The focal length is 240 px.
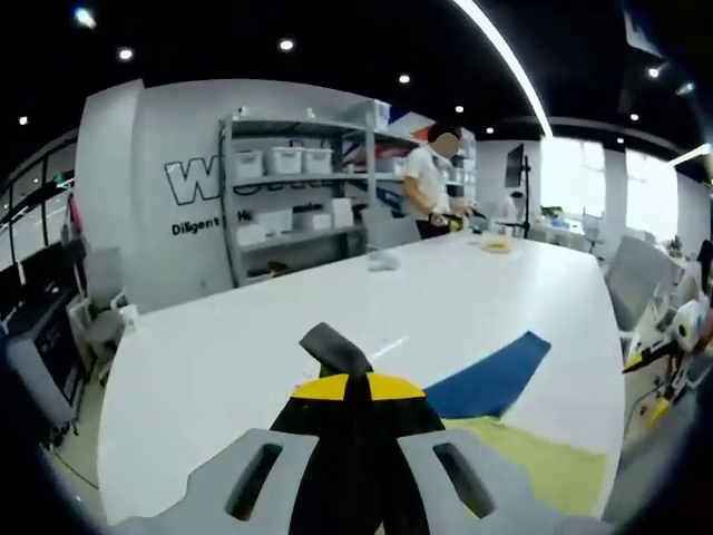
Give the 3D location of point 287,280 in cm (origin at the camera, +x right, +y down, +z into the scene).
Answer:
(-29.0, 5.2, 90.6)

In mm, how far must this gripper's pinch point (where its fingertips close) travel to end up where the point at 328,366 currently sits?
18

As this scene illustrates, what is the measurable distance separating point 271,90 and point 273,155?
1.203 metres

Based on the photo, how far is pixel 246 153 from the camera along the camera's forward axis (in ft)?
5.407

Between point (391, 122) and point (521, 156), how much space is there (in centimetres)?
244.4

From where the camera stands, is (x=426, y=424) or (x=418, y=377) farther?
(x=418, y=377)

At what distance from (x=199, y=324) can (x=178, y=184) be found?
78.41 inches

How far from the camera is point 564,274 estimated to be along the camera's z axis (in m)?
0.816

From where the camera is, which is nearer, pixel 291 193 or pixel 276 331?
pixel 276 331

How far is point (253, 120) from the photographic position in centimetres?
155.4

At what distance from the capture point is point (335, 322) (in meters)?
0.604

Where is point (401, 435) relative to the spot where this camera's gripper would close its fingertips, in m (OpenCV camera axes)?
(0.015, 0.002, -0.064)

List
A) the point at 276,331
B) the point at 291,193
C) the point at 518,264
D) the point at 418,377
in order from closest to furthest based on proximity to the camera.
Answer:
1. the point at 418,377
2. the point at 276,331
3. the point at 518,264
4. the point at 291,193

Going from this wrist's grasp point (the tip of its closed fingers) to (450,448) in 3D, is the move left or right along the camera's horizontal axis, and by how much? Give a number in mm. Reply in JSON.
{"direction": "right", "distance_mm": 29}

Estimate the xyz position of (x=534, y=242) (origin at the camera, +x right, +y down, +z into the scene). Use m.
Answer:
(1.325, -0.189, 1.457)

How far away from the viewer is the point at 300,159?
6.230ft

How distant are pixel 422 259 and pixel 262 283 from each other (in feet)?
2.428

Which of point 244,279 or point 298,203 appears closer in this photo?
point 244,279

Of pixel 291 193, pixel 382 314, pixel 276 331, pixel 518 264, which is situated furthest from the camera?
pixel 291 193

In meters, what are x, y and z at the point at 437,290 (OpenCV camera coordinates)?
(0.258, 0.079, 0.775)

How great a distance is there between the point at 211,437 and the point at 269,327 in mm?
353

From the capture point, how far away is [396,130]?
11.056 feet

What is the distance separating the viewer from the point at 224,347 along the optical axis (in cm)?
48.2

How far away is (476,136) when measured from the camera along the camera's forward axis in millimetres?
4908

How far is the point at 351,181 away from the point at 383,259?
2.261 meters

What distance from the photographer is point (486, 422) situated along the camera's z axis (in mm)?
269

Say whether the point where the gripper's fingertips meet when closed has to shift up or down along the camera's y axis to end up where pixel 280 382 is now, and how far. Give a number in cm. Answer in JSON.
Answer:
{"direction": "down", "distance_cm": 16.8}
